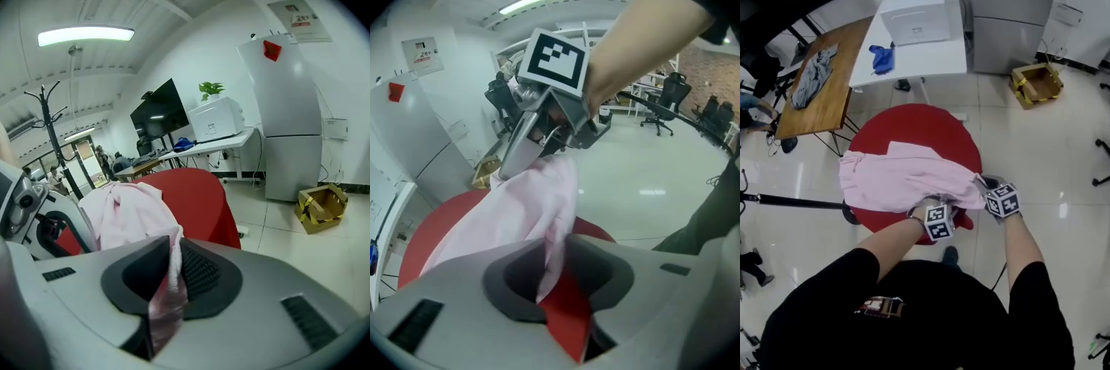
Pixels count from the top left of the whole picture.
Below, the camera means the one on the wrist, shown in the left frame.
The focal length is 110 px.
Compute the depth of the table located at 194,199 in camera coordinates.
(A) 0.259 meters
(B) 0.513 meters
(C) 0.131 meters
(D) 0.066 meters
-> (A) 0.259 meters
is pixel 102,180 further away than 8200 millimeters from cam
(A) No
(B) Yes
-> (A) No
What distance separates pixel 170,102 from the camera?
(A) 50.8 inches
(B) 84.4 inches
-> (A) 50.8 inches
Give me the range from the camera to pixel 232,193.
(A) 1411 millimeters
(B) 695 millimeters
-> (A) 1411 millimeters
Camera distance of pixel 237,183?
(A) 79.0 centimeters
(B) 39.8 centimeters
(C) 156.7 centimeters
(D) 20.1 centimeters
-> (C) 156.7 centimeters
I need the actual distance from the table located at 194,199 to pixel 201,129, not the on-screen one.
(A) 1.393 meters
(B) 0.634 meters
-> (B) 0.634 meters
